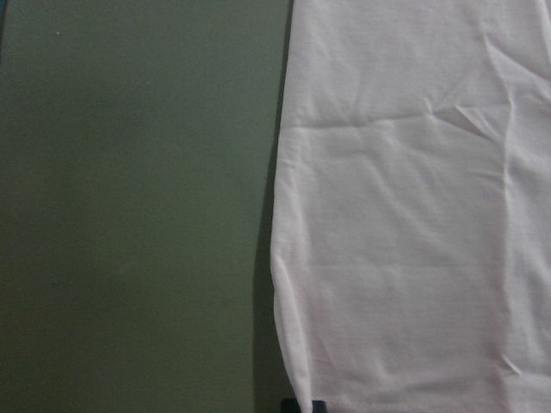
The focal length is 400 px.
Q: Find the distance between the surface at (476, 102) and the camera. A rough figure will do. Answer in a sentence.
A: Looking through the camera, the surface at (476, 102) is about 18cm away.
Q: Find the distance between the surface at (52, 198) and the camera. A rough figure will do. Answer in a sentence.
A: Looking through the camera, the surface at (52, 198) is about 17cm away.
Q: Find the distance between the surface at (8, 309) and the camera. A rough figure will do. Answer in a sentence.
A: Looking through the camera, the surface at (8, 309) is about 16cm away.
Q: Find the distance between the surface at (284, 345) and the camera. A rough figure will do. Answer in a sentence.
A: Looking through the camera, the surface at (284, 345) is about 16cm away.
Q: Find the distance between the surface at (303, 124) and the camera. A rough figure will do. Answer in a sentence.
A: Looking through the camera, the surface at (303, 124) is about 18cm away.
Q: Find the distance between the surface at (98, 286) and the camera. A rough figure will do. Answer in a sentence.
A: Looking through the camera, the surface at (98, 286) is about 16cm away.
